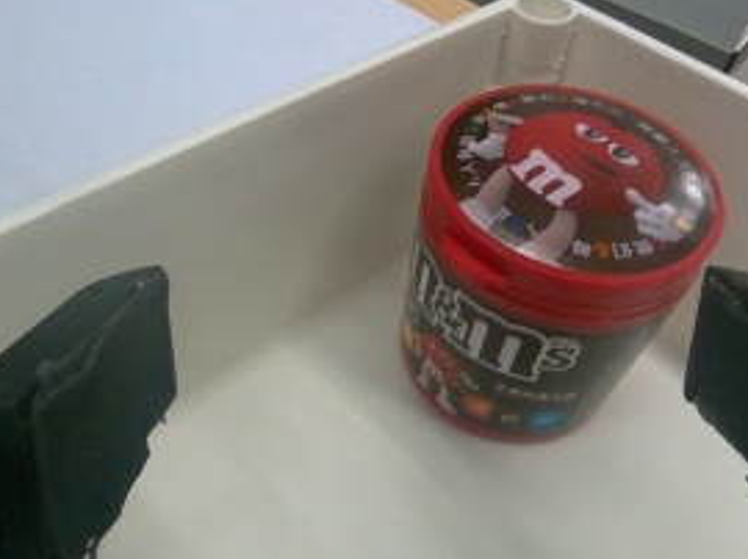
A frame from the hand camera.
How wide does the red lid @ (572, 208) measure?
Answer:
6.0 cm
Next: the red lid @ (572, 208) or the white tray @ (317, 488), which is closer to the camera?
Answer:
The red lid
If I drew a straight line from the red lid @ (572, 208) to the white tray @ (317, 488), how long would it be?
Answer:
9.6 cm
